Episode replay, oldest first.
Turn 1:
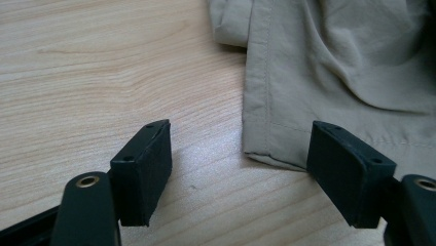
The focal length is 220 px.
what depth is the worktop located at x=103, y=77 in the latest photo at Measured from the camera, the worktop located at x=103, y=77 in the latest photo is 5.3 inches away.
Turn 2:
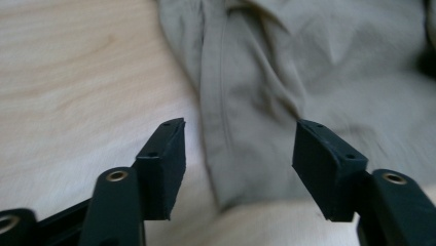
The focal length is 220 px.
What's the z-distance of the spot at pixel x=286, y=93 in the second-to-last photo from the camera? From where the picture was taken, the spot at pixel x=286, y=93 in the second-to-last photo is about 4.5 inches away.
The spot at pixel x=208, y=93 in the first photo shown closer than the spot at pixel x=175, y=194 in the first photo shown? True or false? false
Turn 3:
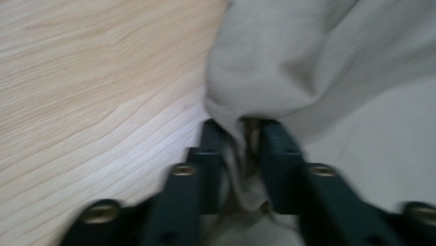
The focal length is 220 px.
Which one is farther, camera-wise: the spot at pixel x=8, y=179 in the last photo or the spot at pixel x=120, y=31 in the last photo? Given the spot at pixel x=8, y=179 in the last photo and the spot at pixel x=120, y=31 in the last photo, the farther one from the lens is the spot at pixel x=120, y=31 in the last photo.
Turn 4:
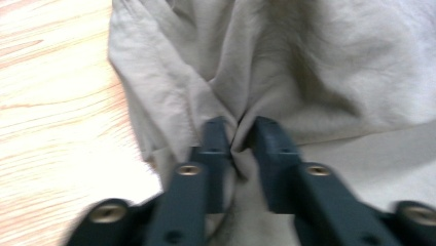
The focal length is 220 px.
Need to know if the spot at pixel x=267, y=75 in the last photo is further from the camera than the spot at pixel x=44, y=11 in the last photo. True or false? false
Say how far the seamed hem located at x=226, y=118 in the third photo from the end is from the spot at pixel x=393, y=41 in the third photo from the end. In the real scene, the seamed hem located at x=226, y=118 in the third photo from the end and the spot at pixel x=393, y=41 in the third photo from the end are separated by 6.2 inches, point to point.
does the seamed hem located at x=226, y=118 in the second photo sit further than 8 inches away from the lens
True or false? false
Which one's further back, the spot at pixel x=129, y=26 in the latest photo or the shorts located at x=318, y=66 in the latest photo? Comparing how far the spot at pixel x=129, y=26 in the latest photo and the shorts located at x=318, y=66 in the latest photo are from the camera, the farther is the spot at pixel x=129, y=26 in the latest photo.
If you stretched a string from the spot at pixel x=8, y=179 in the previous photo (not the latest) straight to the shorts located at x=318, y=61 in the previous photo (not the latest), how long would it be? Taking depth into account, the spot at pixel x=8, y=179 in the previous photo (not the latest) and the shorts located at x=318, y=61 in the previous photo (not the latest) are 7.1 inches apart.
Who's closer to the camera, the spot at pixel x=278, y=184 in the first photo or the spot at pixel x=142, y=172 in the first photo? Between the spot at pixel x=142, y=172 in the first photo and the spot at pixel x=278, y=184 in the first photo, the nearer to the camera turns out to be the spot at pixel x=142, y=172 in the first photo.
